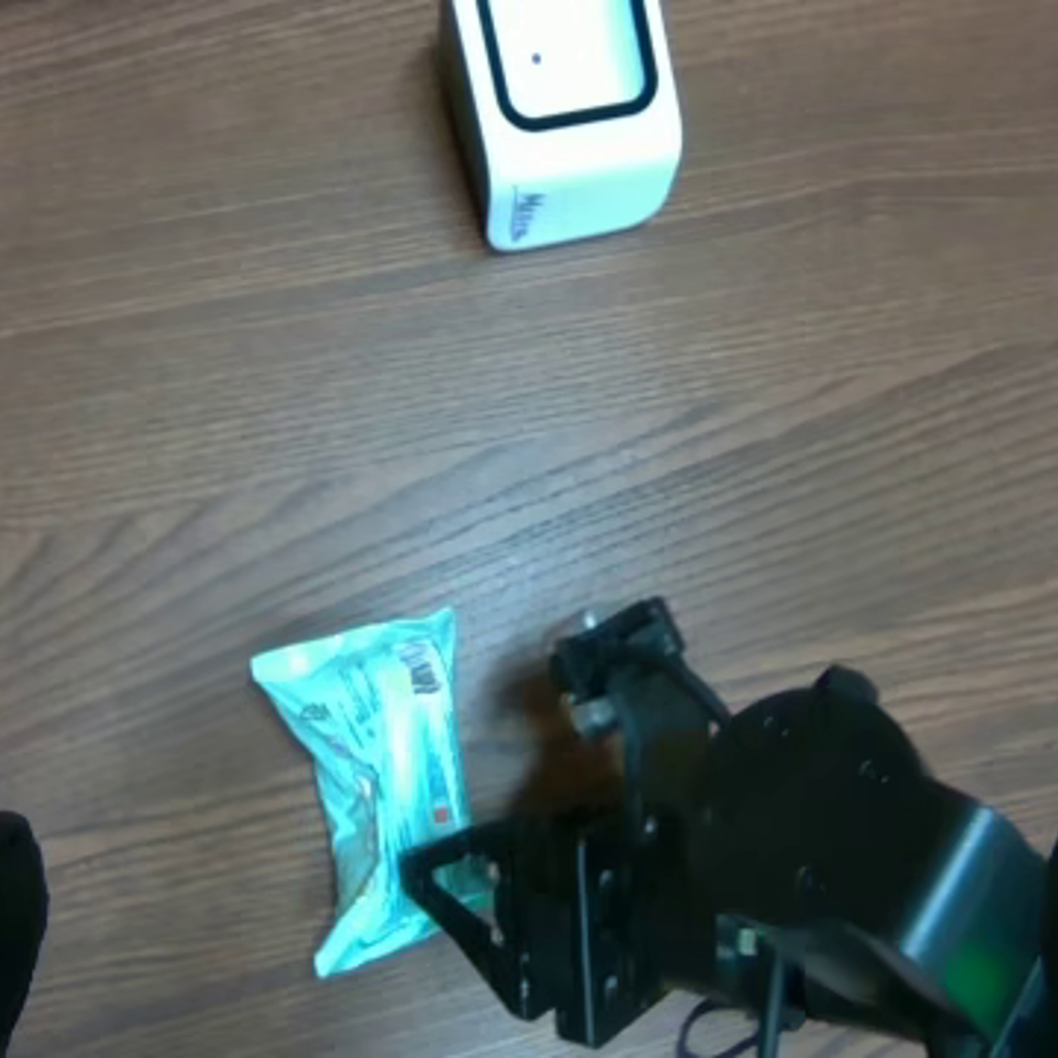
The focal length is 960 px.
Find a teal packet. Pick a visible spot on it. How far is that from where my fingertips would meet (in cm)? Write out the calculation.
Where the fingertips would meet: at (518, 870), depth ~ 9.5 cm
Teal packet: at (357, 686), depth ~ 37.8 cm
Forward = object depth - fingertip depth = 37.8 - 9.5 = 28.3 cm
Right of the fingertips ~ -6.7 cm
Down from the fingertips ~ 2.7 cm
Total distance = sqrt(forward**2 + right**2 + down**2) = sqrt(28.3**2 + (-6.7)**2 + 2.7**2) = 29.2 cm
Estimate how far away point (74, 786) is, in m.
0.38
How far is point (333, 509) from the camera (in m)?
0.42
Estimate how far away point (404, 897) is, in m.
0.36
